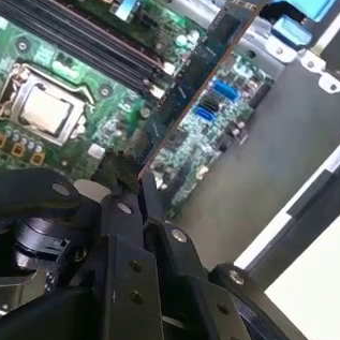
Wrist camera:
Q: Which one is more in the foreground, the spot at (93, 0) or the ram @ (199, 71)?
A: the ram @ (199, 71)
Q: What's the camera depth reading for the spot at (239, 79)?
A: 37.0 centimetres
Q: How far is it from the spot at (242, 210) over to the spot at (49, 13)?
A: 20.9 centimetres
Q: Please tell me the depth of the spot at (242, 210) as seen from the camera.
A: 33.0 centimetres
